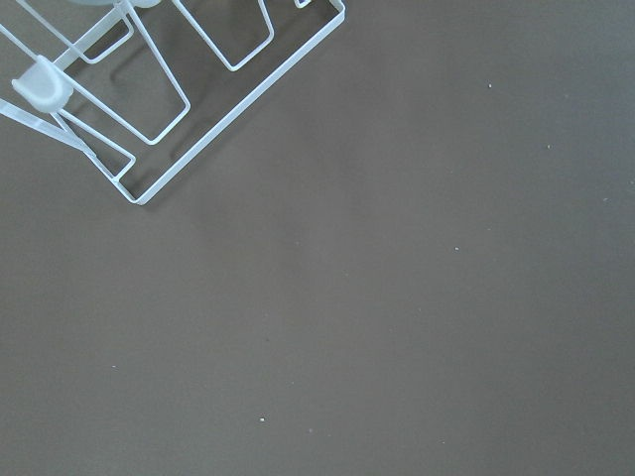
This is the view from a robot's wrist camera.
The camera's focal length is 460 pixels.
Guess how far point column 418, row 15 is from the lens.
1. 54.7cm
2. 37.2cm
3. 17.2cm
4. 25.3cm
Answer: 2. 37.2cm
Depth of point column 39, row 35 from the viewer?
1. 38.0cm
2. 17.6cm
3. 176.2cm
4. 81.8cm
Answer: 1. 38.0cm
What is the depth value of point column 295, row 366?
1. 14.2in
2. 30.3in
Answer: 1. 14.2in
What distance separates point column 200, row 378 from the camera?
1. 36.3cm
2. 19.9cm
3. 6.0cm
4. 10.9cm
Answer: 1. 36.3cm
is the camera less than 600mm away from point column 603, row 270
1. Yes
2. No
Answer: 1. Yes
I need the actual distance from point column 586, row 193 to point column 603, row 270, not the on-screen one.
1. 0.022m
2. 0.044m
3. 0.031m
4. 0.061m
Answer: 4. 0.061m
